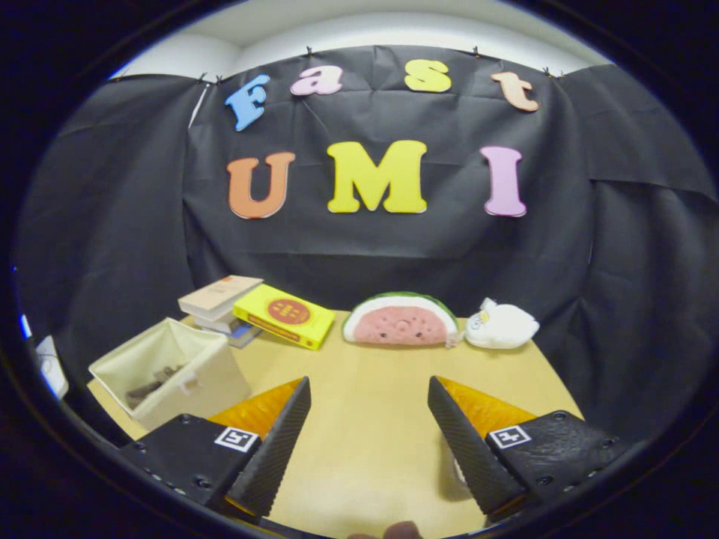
Q1. Estimate the actual length of the watermelon-slice plush. Answer in a sentence.
A1. Taking its longest dimension, the watermelon-slice plush measures about 0.283 metres.

Q2. Okay, the storage box at pixel (207, 388) versus the yellow book: which one's closer to the camera? Answer in a sentence.
A2. Of the storage box at pixel (207, 388) and the yellow book, the lower depth value goes to the storage box.

Q3. I want to know how far the yellow book at pixel (290, 317) is from the storage box at pixel (207, 388). Answer in a sentence.
A3. distance from the yellow book at pixel (290, 317) to the storage box at pixel (207, 388) is roughly 0.361 metres

Q4. Guess how far the watermelon-slice plush is from the lens. Answer in a sentence.
A4. From the lens, the watermelon-slice plush is about 0.593 metres away.

